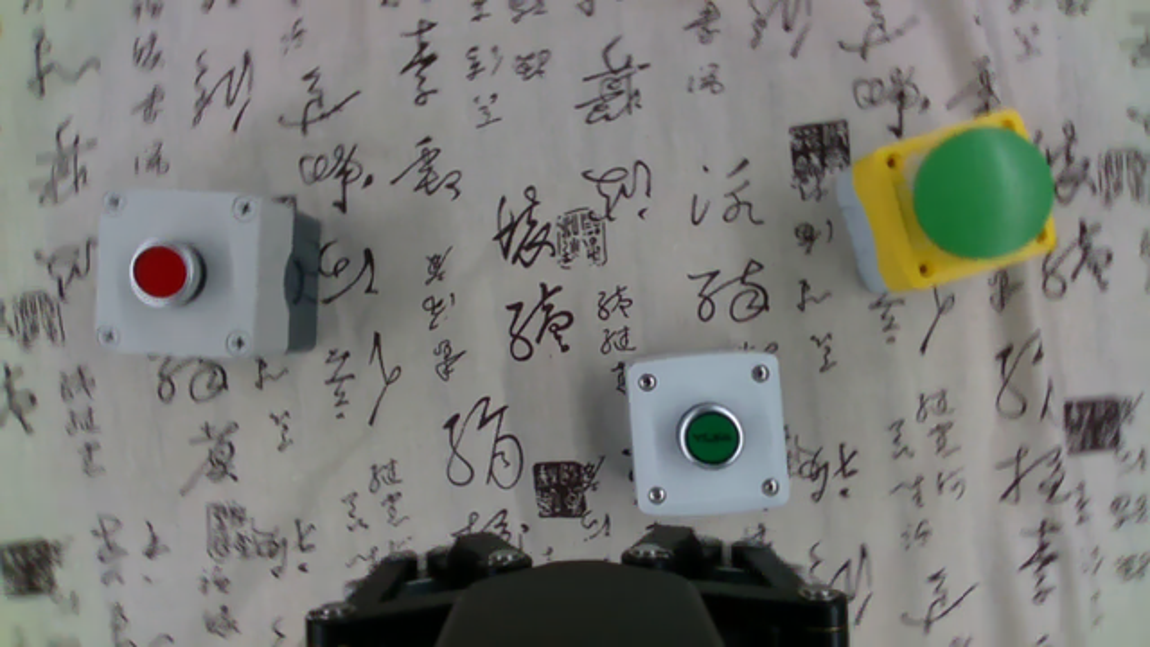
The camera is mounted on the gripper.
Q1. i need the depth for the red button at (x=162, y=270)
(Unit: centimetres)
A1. Depth: 35.3 centimetres.

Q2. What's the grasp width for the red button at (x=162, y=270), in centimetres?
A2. I'd put it at 2.4 centimetres.

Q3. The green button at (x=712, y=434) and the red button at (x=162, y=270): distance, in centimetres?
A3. Approximately 25.1 centimetres.

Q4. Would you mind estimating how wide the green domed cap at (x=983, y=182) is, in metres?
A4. 0.058 metres

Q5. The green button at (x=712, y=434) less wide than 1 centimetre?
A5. No.

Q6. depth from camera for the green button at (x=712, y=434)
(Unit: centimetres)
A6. It's roughly 36.1 centimetres from the lens.

